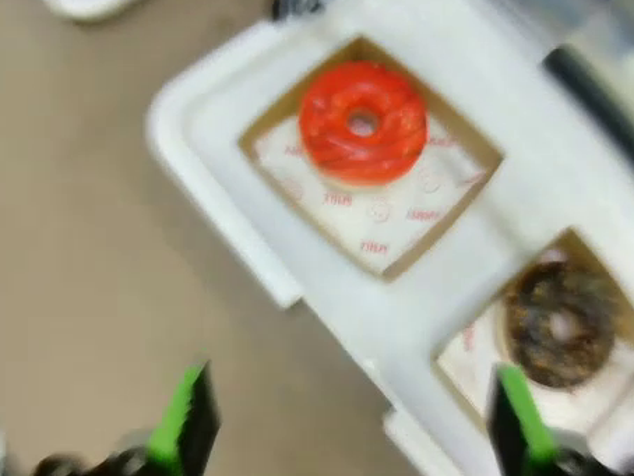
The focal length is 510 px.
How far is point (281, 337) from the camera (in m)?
0.342
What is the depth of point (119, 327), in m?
0.335
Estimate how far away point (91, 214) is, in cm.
35.0
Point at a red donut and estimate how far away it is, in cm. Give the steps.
Position in the image: (363, 115)
Edge pixels: (299, 124), (426, 124)
Size in the image = 426 - 299 = 127 px
Actual size ≈ 8.6 cm
Distance = focal length · actual size / size in the image = 510 · 8.6 / 127 = 34.5 cm
